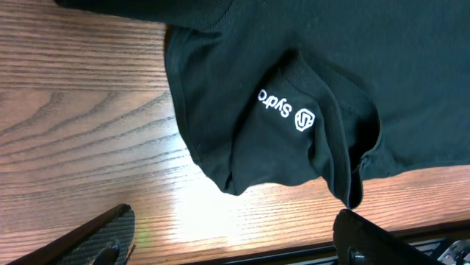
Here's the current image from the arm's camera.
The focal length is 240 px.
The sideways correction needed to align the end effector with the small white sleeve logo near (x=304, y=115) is 5.0 cm to the right.
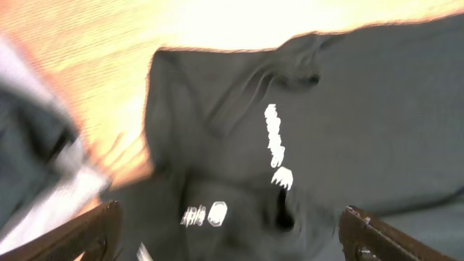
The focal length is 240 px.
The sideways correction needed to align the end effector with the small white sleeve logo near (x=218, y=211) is 1.5 cm to the left.
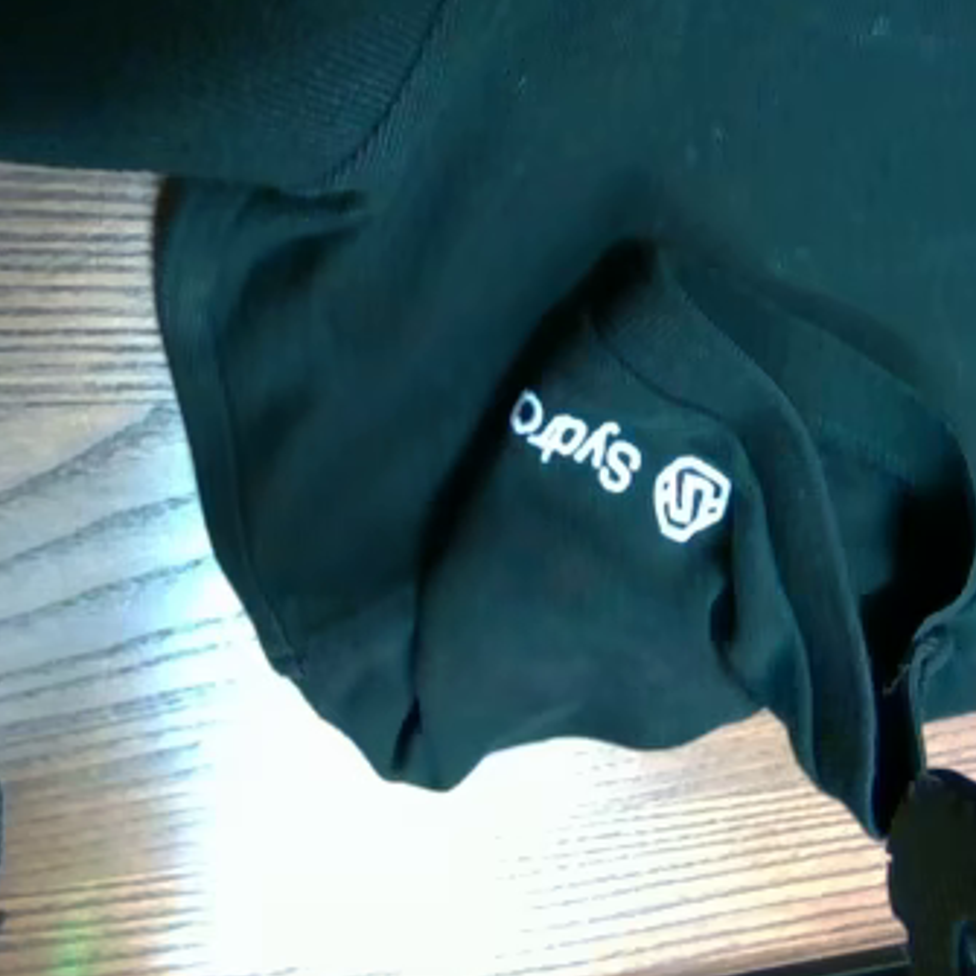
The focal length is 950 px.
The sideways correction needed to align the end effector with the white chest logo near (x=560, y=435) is 2.0 cm to the right.
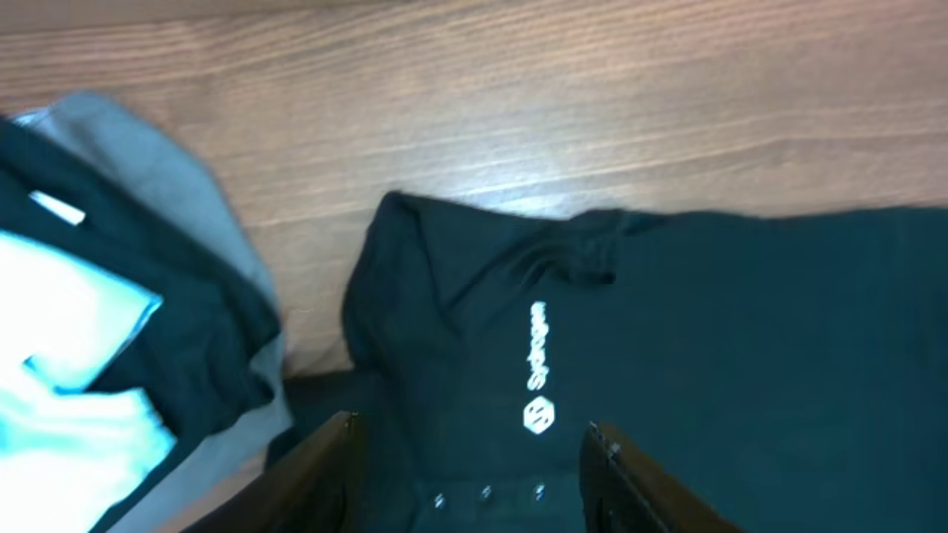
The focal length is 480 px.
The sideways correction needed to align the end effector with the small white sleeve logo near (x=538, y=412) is 4.8 cm to the right.
